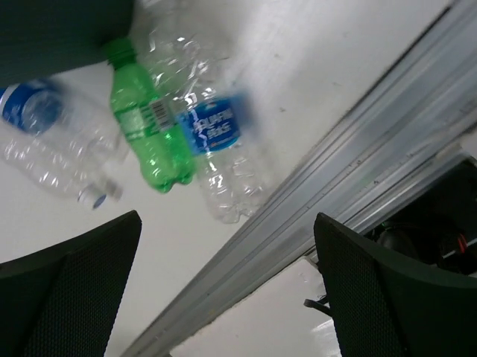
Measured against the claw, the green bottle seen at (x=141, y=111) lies left.
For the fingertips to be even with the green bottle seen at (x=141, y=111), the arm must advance 15.4 centimeters.
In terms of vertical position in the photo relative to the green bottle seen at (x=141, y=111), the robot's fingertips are further down.
